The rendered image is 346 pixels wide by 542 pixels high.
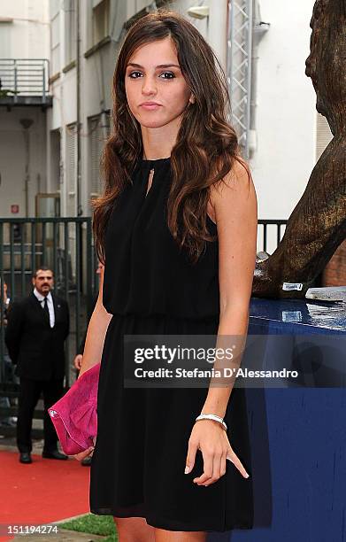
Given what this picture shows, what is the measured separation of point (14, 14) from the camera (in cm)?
2734

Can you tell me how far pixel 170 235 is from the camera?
2.10 metres

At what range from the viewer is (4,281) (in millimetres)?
8492

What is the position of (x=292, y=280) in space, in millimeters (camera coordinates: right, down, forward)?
(435, 34, 3334)

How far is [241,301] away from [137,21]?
2.39 feet

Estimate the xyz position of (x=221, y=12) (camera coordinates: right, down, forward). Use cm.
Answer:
(61, -323, 1148)

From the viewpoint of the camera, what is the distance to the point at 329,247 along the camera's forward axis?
10.6ft

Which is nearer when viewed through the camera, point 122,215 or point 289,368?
point 122,215

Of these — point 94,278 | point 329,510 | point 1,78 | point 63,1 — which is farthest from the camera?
point 1,78

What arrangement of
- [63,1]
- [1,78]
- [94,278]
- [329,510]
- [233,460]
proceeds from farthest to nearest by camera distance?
[1,78], [63,1], [94,278], [329,510], [233,460]

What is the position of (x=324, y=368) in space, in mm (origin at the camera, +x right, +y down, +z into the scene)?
(421, 272, 2551)

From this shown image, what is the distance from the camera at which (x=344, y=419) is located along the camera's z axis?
248 centimetres

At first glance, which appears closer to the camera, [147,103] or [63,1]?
[147,103]

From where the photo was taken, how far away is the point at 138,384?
2.19m

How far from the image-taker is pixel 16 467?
23.3 feet

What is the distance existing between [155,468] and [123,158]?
0.79 metres

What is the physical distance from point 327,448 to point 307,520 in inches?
9.6

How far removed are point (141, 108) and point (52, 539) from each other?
3.32 m

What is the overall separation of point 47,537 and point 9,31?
24.5 metres

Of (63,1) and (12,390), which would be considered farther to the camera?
(63,1)

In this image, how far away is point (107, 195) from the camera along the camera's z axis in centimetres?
237

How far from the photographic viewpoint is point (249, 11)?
10859 millimetres

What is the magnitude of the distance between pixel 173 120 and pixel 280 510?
124 centimetres
